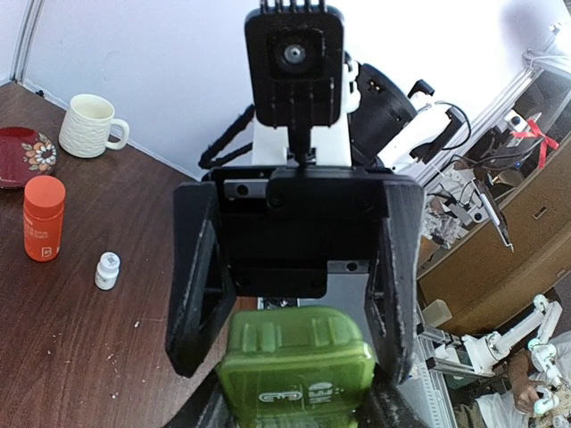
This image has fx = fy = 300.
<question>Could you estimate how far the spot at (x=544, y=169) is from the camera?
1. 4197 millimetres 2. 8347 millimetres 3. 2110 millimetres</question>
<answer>3</answer>
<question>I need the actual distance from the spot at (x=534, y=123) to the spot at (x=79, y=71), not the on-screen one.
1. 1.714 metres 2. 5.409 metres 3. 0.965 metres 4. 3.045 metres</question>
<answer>3</answer>
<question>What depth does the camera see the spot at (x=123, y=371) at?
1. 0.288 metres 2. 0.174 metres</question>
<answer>1</answer>
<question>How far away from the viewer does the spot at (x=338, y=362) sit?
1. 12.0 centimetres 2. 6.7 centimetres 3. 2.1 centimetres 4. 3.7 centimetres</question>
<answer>2</answer>
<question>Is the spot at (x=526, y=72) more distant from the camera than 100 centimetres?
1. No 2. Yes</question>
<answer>1</answer>
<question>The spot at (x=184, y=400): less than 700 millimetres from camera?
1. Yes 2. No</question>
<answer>1</answer>
